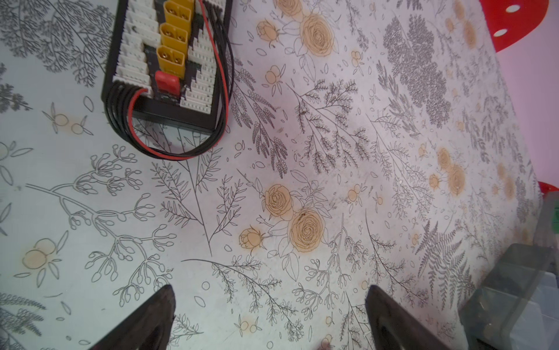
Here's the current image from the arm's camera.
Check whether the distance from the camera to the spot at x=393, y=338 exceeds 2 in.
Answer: yes
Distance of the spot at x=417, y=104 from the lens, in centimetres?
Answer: ~26.0 cm
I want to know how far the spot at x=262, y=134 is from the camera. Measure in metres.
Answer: ~0.175 m
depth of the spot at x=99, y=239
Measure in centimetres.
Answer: ~13.0 cm
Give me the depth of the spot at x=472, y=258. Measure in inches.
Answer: ~12.0 in
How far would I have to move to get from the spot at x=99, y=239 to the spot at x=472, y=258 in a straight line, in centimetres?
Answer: ~46.8 cm
